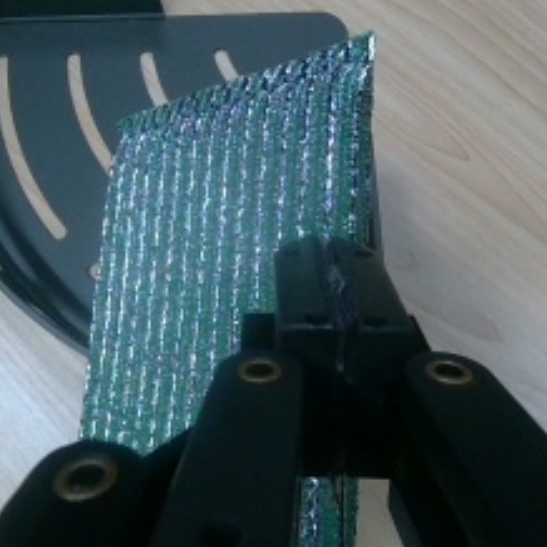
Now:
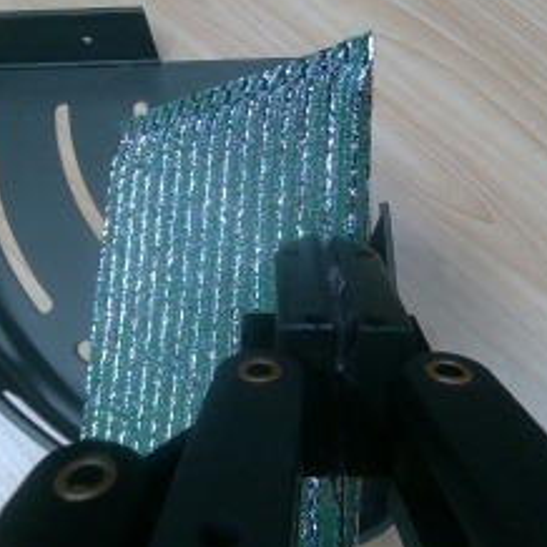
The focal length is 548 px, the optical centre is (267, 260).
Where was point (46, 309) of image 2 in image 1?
[60, 236]
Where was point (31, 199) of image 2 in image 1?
[46, 138]
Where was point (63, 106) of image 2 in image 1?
[76, 56]
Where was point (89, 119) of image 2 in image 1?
[99, 68]
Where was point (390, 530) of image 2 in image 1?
hidden
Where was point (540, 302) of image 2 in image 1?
[511, 230]
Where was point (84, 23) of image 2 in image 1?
out of view
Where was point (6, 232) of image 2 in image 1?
[23, 167]
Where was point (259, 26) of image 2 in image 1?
out of view
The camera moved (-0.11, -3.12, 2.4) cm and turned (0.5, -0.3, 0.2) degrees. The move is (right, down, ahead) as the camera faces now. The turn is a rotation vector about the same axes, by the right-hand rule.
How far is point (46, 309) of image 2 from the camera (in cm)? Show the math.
Same point in image 1: (60, 236)
Lens distortion: small
Corrected for the turn = (60, 236) rotated by (-0.5, 0.3, -0.2) degrees = (63, 242)
Parallax in y = 242 - 309 = -67 px
Pixels from centre = 242 - 260 = -18 px
Depth = (focal length * move down - pixels from centre * move ahead) / parallax = (548 * (-3.12) - (-18) * 2.4) / (-67) = (-1709.76 - (-43.2)) / (-67) = -1666.56 / (-67) = 24.9 cm
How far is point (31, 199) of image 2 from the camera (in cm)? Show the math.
Same point in image 1: (46, 138)
Lens distortion: small
Corrected for the turn = (46, 138) rotated by (-0.5, 0.3, -0.2) degrees = (49, 144)
Parallax in y = 144 - 199 = -55 px
Pixels from centre = 144 - 260 = -116 px
Depth = (focal length * move down - pixels from centre * move ahead) / parallax = (548 * (-3.12) - (-116) * 2.4) / (-55) = (-1709.76 - (-278.4)) / (-55) = -1431.36 / (-55) = 26.0 cm
